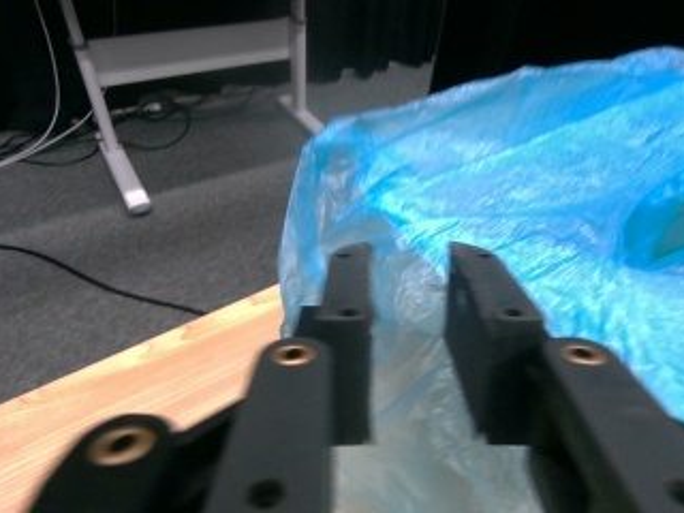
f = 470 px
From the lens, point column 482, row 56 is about 1.37 meters away.
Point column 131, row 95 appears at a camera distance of 1.92 meters.
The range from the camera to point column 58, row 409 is 0.39 meters.
